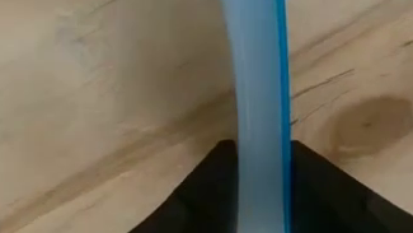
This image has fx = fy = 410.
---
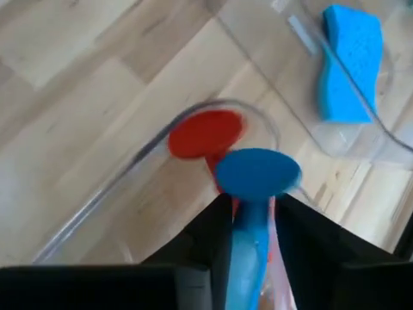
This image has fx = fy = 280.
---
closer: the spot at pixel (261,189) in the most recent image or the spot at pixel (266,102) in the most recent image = spot at pixel (261,189) in the most recent image
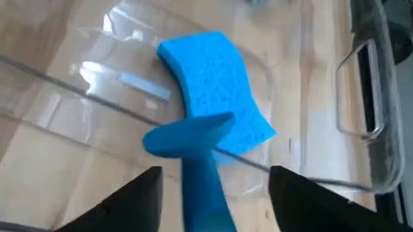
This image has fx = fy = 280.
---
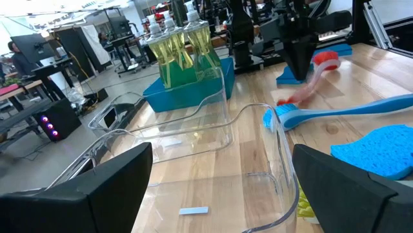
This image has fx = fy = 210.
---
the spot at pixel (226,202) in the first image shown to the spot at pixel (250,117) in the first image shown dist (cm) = 3
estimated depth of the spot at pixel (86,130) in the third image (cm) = 19
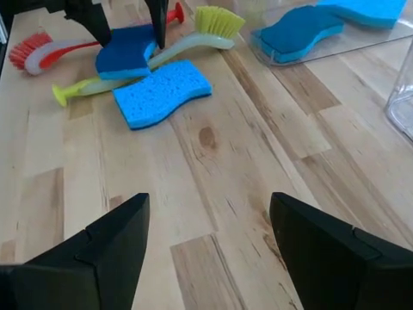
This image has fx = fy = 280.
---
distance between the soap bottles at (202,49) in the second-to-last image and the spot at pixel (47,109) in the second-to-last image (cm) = 381
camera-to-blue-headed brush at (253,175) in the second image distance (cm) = 9
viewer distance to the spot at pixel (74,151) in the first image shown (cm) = 10
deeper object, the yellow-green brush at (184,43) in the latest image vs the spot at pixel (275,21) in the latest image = spot at pixel (275,21) in the latest image
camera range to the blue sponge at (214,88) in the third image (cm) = 23
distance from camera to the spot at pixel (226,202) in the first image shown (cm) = 8
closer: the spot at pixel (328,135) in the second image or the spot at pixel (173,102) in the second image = spot at pixel (173,102) in the second image
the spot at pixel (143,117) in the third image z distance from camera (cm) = 21
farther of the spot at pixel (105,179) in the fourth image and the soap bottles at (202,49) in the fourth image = soap bottles at (202,49) in the fourth image
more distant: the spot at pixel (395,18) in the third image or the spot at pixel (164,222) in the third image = spot at pixel (395,18) in the third image
